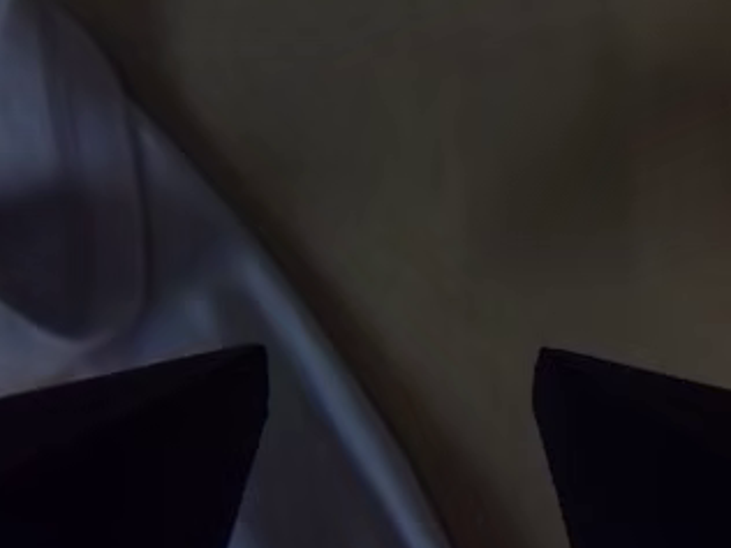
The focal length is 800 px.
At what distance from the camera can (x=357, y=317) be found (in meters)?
0.148

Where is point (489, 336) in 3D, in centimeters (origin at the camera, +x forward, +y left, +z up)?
(14.3, -2.2, -1.2)

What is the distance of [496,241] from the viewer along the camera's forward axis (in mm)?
145

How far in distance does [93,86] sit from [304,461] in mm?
90

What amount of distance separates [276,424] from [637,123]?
0.088m

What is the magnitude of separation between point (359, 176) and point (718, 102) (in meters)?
0.071

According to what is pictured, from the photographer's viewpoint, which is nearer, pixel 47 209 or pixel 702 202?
pixel 702 202

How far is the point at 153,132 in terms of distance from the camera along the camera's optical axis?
0.158 metres

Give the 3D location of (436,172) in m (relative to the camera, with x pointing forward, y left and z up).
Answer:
(0.149, -0.013, 0.019)

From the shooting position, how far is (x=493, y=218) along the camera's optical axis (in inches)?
5.73

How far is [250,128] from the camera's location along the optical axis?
15.6cm

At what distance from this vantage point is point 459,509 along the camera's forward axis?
14.1cm

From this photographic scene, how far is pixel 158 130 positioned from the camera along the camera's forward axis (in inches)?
6.26

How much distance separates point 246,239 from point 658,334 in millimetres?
79

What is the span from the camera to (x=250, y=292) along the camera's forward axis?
0.151 metres

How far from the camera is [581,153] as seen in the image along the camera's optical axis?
14.4 centimetres

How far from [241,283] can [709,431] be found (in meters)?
0.098

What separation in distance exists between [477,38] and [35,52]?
0.099 m

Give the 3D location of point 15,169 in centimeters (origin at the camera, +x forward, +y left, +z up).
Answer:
(16.2, 7.7, 2.1)
